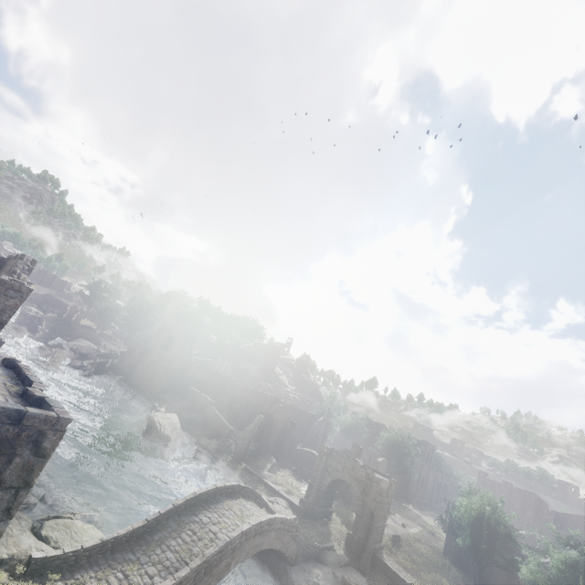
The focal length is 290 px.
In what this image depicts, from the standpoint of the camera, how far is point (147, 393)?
4734 cm

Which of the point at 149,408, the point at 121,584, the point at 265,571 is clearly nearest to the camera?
the point at 121,584

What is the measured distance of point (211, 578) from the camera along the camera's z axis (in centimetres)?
1380

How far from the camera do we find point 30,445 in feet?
21.1

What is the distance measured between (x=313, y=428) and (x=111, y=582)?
40254 millimetres

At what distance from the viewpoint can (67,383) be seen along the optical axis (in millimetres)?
40312

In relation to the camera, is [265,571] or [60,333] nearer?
[265,571]

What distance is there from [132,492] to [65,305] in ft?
213

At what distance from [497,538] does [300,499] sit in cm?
1807

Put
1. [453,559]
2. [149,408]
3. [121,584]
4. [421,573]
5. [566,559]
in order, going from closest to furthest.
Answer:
[121,584]
[566,559]
[421,573]
[453,559]
[149,408]

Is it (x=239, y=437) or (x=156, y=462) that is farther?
(x=239, y=437)

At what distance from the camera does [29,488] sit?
6.51 metres

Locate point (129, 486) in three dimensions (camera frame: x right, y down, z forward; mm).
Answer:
(-13449, 16010, 24109)

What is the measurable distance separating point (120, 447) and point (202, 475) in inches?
349

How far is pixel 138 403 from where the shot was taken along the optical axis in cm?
4309

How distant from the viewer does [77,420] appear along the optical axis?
103 feet

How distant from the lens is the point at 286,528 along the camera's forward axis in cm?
1822

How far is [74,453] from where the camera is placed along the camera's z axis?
23.9 metres

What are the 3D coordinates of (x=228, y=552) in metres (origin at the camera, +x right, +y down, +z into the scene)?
(-3.20, 12.91, 14.52)

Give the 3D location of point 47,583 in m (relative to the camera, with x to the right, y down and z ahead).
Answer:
(-9.47, 11.23, 11.28)

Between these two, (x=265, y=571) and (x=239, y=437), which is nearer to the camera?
(x=265, y=571)

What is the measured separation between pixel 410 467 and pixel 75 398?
2420 inches

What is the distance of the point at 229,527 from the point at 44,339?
200ft
